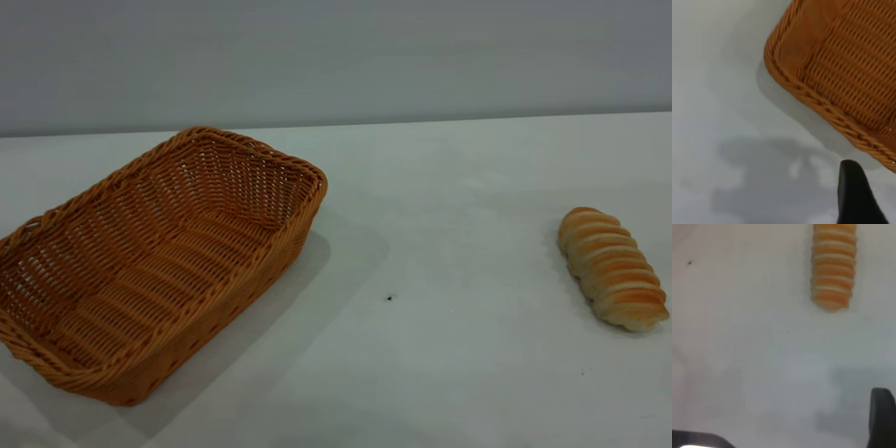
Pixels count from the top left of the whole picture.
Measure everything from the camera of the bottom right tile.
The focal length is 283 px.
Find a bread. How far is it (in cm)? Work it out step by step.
Location: (833, 268)
Endpoints: (811, 267), (854, 268)
Span in pixels = sqrt((854 - 811)^2 + (268 - 267)^2) = 43 px
Actual span: about 6.0 cm
Distance = focal length * actual span / span in pixels = 283 * 6.0 / 43 = 39.5 cm
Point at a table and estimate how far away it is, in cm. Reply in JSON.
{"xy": [742, 340], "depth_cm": 41.1}
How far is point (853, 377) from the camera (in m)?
0.41
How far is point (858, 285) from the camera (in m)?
0.42
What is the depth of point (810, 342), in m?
0.41
